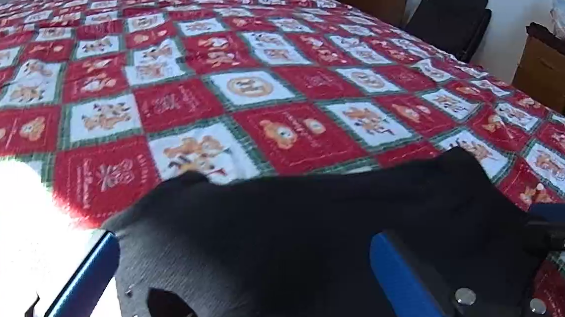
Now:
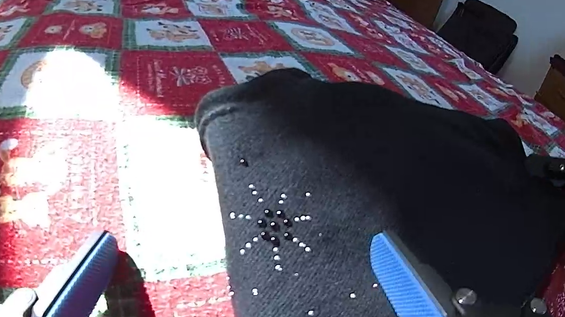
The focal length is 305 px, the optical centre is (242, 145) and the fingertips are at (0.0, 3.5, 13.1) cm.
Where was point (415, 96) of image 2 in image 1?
[362, 136]
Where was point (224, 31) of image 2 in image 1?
[157, 102]
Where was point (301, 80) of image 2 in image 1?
[188, 189]
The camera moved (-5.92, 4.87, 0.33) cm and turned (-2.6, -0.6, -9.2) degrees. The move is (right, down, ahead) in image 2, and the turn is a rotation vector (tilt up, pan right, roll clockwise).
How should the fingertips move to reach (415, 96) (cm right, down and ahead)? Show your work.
Same point in image 1: (362, 136)
Lens distortion: too large to triangulate
Depth by eye ≈ 28.5 cm
Right of the camera ≈ 18.5 cm
Down from the camera ≈ -5.2 cm
From the fingertips = (right, down, depth) - fingertips = (18.5, -5.2, 28.5) - (0.0, 3.5, 13.1) = (18.5, -8.7, 15.4) cm
Between the fingers? no
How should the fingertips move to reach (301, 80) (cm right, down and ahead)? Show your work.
Same point in image 1: (188, 189)
Lens distortion: small
Corrected for the turn = (188, 189) rotated by (2.6, 0.6, 9.2) degrees = (186, 166)
Disparity in x = 186 - 301 = -115 px
Pixels from centre = 186 - 242 = -56 px
Depth = (focal length × move right - pixels from centre × move ahead) / disparity = (305 × (-5.92) - (-56) × 0.33) / (-115) = (-1805.6 - (-18.48)) / (-115) = -1787.12 / (-115) = 15.5 cm
Right of the camera = (x - centre x) × depth / focal length = (301 - 242) × 15.5 / 305 = 3.0 cm
Down from the camera = (y - centre y) × depth / focal length = (80 - 145) × 15.5 / 305 = -3.3 cm
From the fingertips = (right, down, depth) - fingertips = (3.0, -3.3, 15.5) - (0.0, 3.5, 13.1) = (3.0, -6.8, 2.4) cm
Between the fingers? no
